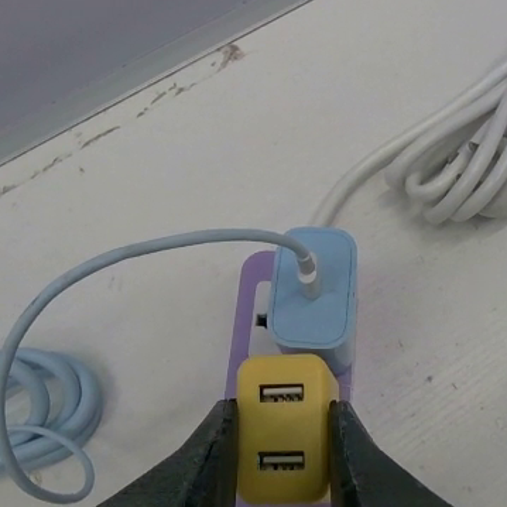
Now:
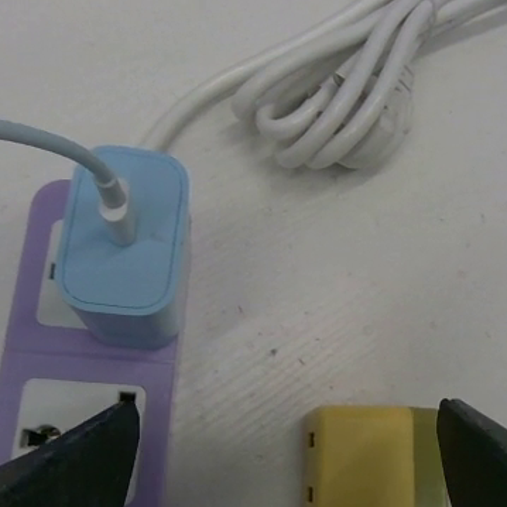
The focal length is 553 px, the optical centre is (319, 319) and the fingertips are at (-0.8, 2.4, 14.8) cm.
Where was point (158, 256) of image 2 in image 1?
[337, 305]
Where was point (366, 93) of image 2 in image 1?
[499, 153]
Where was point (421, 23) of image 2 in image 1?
out of view
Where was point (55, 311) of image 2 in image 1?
[261, 348]
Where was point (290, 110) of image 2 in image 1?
[434, 174]
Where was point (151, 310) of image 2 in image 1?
[334, 345]
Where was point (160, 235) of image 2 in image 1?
[337, 289]
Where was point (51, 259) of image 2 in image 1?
[259, 310]
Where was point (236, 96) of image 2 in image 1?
[388, 169]
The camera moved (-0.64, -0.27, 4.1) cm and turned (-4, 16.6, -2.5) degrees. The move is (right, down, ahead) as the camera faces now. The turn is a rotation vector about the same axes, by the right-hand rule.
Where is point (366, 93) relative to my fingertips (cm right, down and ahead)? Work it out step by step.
Same point in image 1: (499, 153)
Lens distortion: small
With the camera's turn undone = (499, 153) rotated by (4, -16.6, 2.5) degrees = (342, 124)
Disparity in y = 124 − 93 = 31 px
Pixels from centre = 124 − 319 = -195 px
Depth = (focal length × move down − pixels from centre × move ahead) / disparity = (553 × (-0.27) − (-195) × 4.1) / 31 = (-149.31 − (-799.5)) / 31 = 650.19 / 31 = 21.0 cm
Right of the camera = (x − centre x) × depth / focal length = (366 − 319) × 21.0 / 553 = 1.8 cm
Down from the camera = (y − centre y) × depth / focal length = (93 − 319) × 21.0 / 553 = -8.6 cm
From the fingertips = (right, down, depth) − fingertips = (1.8, -8.6, 21.0) − (-0.8, 2.4, 14.8) = (2.6, -11.0, 6.2) cm
Between the fingers? no
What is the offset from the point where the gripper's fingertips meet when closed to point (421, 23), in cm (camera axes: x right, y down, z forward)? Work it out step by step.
Same point in image 1: out of view, so can't triangulate
Depth ≈ 21.8 cm
Right of the camera ≈ 4.1 cm
Down from the camera ≈ -11.8 cm
From the fingertips = (right, down, depth) − fingertips = (4.1, -11.8, 21.8) − (-0.8, 2.4, 14.8) = (4.9, -14.2, 7.0) cm
Between the fingers? no
